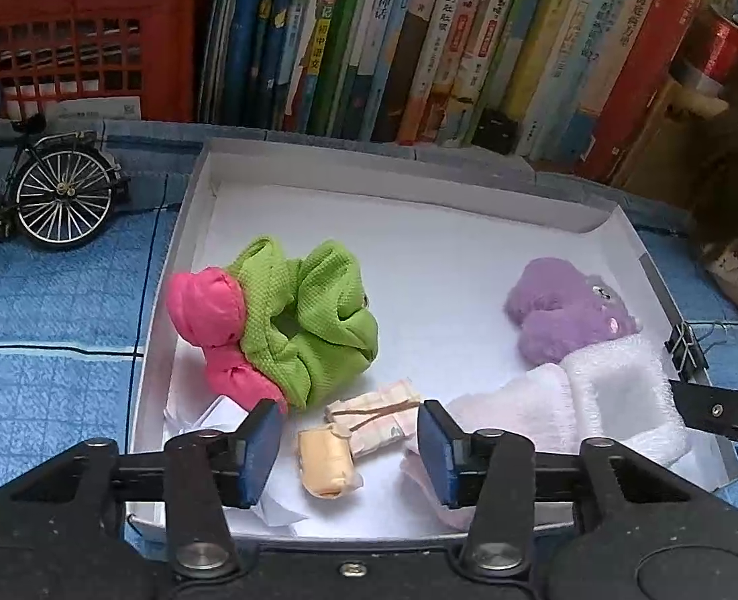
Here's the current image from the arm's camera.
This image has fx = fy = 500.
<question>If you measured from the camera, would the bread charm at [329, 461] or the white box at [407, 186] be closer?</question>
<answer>The bread charm.</answer>
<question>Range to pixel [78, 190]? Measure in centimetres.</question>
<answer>25.6 cm.</answer>
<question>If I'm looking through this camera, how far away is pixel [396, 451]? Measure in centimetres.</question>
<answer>21.8 cm.</answer>
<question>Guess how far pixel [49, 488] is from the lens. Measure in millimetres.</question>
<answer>74 mm.</answer>
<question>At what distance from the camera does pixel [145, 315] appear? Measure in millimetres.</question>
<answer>232 mm.</answer>
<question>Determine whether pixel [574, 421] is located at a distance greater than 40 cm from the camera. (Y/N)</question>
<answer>N.</answer>
